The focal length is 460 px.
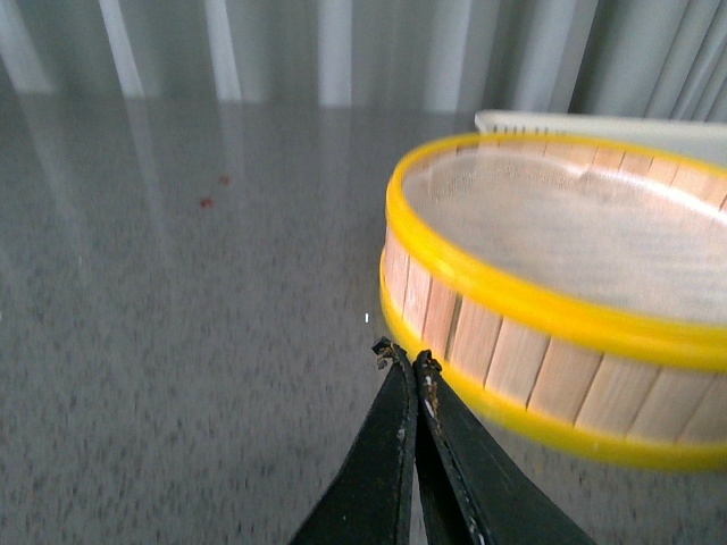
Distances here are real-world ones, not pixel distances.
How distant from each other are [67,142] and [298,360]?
428 millimetres

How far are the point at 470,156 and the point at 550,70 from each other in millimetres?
422

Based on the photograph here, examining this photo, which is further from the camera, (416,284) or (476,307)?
(416,284)

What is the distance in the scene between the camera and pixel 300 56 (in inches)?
25.62

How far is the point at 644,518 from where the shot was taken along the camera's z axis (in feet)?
0.526

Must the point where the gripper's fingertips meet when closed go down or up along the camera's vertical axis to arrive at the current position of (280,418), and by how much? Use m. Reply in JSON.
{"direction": "down", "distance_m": 0.037}

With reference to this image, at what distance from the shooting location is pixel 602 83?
0.657m

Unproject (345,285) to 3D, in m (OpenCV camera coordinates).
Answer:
(-0.010, 0.004, 0.273)

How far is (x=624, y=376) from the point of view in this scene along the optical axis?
15.6cm

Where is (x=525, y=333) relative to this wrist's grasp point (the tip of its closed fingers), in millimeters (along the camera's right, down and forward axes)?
(50, -2, 63)

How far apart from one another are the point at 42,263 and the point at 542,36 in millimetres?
645

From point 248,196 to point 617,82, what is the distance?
57.3 cm

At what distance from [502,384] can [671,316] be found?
9.9cm

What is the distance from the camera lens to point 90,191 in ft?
1.224

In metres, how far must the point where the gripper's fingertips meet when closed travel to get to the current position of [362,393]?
0.105

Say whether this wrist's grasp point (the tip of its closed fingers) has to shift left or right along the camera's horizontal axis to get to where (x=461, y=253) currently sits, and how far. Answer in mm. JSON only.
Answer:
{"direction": "right", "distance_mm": 30}

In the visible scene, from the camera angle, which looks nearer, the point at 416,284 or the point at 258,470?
the point at 258,470

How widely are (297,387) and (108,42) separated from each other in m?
0.659

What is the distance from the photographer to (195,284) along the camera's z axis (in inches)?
10.53

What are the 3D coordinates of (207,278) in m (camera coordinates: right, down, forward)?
(-0.094, 0.000, 0.272)

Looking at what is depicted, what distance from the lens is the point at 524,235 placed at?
0.908ft

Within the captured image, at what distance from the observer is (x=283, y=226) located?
0.335 meters

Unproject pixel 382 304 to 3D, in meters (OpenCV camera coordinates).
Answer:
(0.011, 0.014, 0.251)

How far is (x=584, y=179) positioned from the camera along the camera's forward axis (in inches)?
12.91

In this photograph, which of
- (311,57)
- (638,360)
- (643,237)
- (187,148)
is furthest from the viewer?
(311,57)

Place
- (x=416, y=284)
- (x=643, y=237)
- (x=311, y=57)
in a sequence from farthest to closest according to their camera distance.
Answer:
(x=311, y=57) → (x=643, y=237) → (x=416, y=284)

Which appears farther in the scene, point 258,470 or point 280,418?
point 280,418
